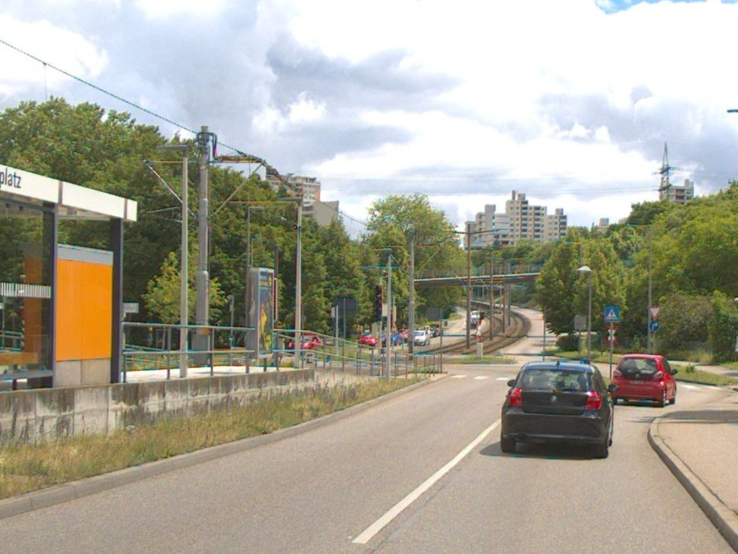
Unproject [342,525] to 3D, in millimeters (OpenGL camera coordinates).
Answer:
(-239, -2106, -11329)

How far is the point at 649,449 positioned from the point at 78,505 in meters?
11.6

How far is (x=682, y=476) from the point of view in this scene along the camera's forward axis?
1674cm

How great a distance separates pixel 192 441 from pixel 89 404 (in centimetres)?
193

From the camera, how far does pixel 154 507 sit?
1231 cm

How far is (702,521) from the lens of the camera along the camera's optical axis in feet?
40.2

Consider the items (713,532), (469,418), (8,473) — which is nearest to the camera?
(713,532)

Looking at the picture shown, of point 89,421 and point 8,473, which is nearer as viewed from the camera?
point 8,473

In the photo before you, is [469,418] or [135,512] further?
[469,418]

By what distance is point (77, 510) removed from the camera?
39.2 feet

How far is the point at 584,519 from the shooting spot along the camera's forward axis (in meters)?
12.2

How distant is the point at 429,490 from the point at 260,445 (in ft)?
18.5

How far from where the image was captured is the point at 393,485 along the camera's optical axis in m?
14.9

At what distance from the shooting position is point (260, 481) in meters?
14.8

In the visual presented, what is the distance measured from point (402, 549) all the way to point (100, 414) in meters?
9.70

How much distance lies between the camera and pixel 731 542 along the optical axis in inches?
427

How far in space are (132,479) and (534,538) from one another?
5082 mm

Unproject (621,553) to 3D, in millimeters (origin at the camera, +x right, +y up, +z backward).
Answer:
(2066, -2161, -10302)

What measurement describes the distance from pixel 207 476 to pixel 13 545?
541 centimetres

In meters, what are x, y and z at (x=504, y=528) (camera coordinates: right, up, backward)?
(1.21, -2.15, -11.35)

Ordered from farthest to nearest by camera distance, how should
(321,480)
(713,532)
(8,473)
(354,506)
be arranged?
(321,480), (8,473), (354,506), (713,532)

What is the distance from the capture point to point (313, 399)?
29609mm

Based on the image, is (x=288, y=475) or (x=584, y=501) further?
(x=288, y=475)
